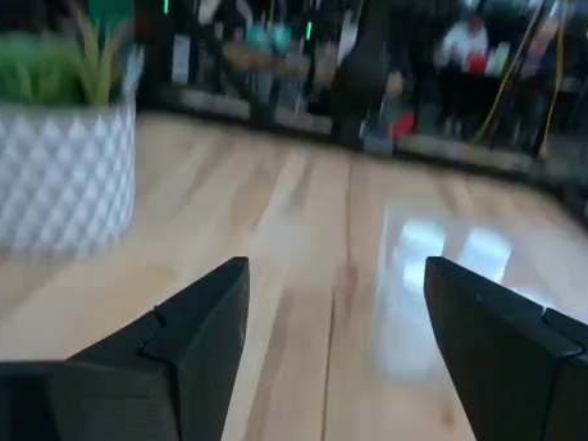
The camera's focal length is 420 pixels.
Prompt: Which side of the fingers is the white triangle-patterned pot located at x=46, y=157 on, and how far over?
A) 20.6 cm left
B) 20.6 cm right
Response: A

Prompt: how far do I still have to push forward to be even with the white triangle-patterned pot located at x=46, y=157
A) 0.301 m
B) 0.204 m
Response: B

